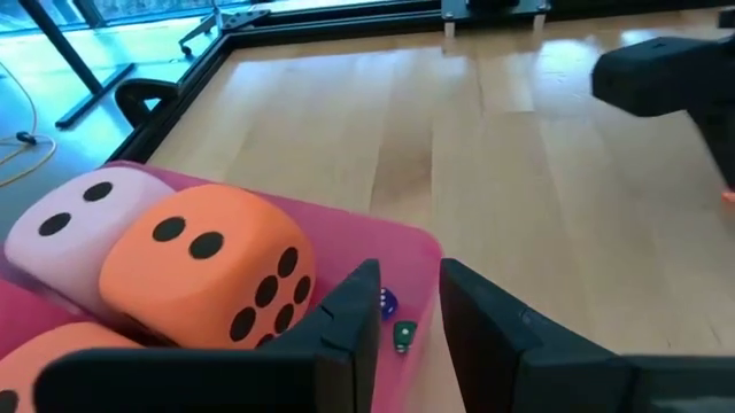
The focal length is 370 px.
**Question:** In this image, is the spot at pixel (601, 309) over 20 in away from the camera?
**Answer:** nope

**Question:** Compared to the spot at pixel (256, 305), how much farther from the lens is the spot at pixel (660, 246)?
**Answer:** roughly 2.1 in

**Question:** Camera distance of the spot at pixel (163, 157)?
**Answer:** roughly 14.7 in

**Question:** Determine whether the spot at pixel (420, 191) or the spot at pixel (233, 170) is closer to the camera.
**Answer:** the spot at pixel (420, 191)

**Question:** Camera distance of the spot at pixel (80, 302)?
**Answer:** roughly 7.5 in

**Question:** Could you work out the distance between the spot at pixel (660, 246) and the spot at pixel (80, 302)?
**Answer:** roughly 13.3 in

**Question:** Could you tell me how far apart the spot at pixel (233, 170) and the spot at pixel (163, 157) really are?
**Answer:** roughly 3.5 in

